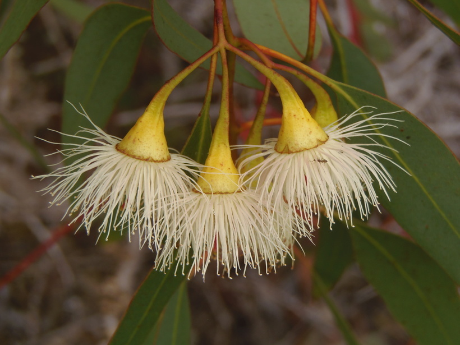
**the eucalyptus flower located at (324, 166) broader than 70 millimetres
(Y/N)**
N

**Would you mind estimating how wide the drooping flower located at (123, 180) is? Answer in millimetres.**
32

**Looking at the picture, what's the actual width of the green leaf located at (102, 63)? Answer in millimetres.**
16

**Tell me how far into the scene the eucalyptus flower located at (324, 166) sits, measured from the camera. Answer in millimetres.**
137

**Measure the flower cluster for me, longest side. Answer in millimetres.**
72

